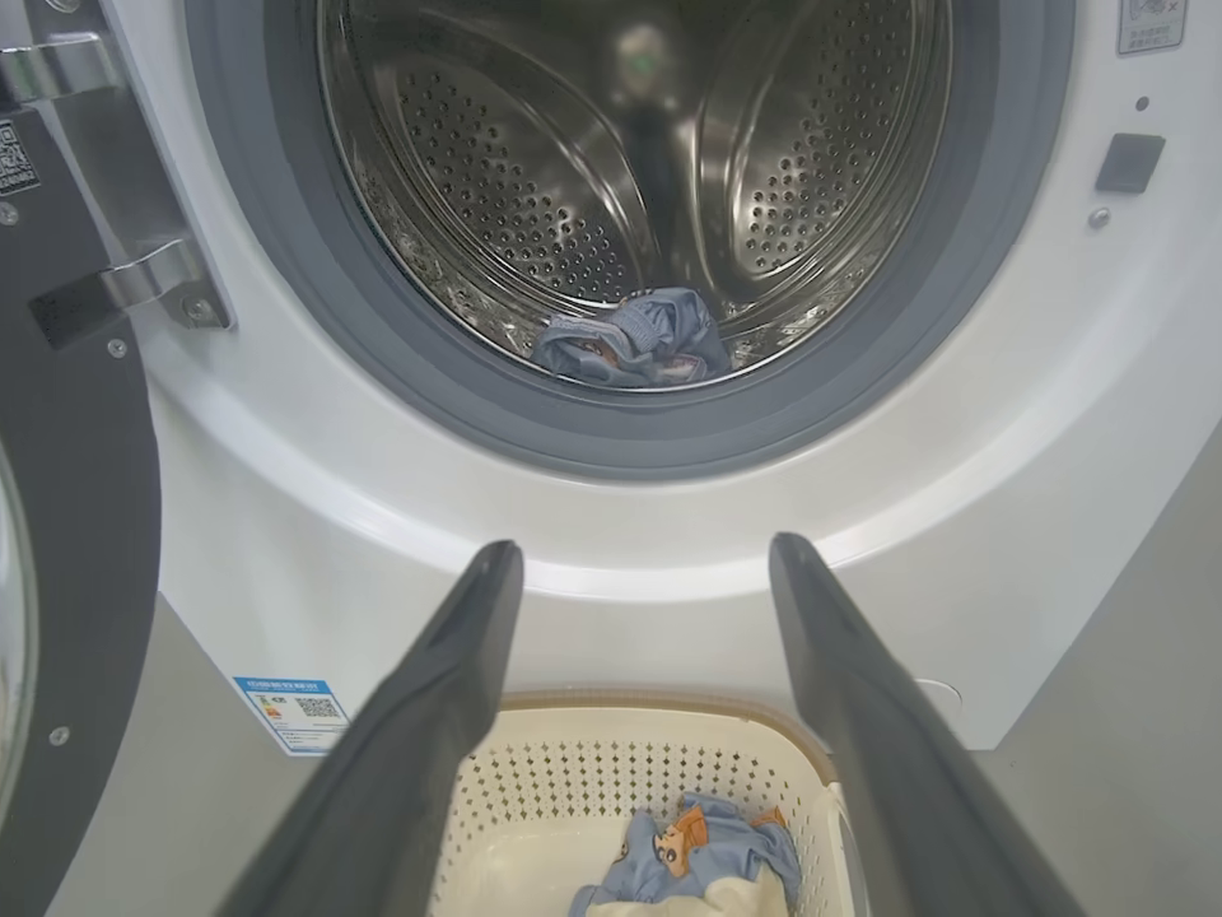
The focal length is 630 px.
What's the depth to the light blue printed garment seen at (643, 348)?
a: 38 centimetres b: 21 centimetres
a: 38 centimetres
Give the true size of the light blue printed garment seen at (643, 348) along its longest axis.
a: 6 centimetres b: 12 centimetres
b: 12 centimetres
